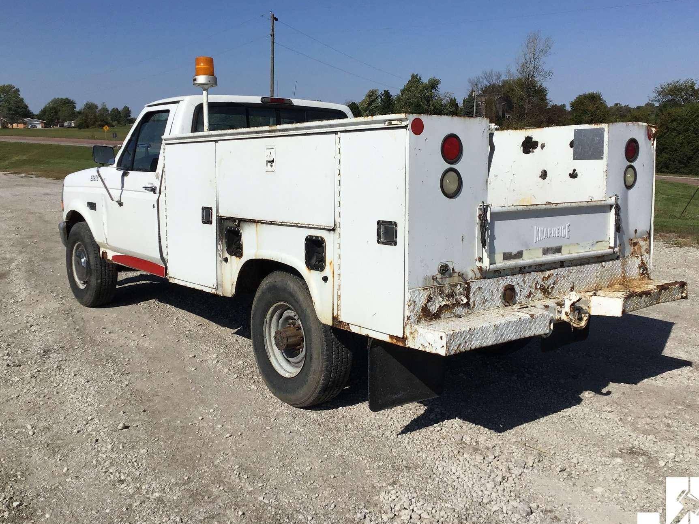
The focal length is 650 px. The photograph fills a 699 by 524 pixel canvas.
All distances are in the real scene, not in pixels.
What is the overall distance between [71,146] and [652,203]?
60.9 meters

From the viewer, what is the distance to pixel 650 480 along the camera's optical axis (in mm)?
3645

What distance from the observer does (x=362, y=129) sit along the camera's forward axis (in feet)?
11.9

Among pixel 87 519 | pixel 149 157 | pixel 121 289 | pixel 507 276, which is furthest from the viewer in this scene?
pixel 121 289

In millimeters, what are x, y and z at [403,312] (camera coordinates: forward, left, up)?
(3524, -294, -273)

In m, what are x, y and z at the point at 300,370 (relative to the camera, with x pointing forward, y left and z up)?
(4.55, 0.34, -0.76)

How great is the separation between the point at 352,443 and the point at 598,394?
80.5 inches

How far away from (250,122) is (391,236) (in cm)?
307

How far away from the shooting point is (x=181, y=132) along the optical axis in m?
5.66

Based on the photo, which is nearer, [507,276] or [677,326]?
[507,276]

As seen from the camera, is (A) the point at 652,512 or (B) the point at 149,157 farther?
(B) the point at 149,157

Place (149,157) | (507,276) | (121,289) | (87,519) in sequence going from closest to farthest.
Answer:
(87,519) → (507,276) → (149,157) → (121,289)

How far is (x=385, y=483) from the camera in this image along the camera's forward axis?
366 cm

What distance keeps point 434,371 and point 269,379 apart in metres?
1.38

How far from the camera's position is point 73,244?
7.68 meters

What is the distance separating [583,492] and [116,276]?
567cm

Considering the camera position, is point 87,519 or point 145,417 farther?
point 145,417

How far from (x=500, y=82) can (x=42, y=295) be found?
4186 cm

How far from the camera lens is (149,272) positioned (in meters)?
6.22

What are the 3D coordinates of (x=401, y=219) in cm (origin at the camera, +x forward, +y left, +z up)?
(348, -28, 23)

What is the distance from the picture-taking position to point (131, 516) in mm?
3356

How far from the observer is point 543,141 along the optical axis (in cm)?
465

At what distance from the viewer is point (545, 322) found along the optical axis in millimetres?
3827
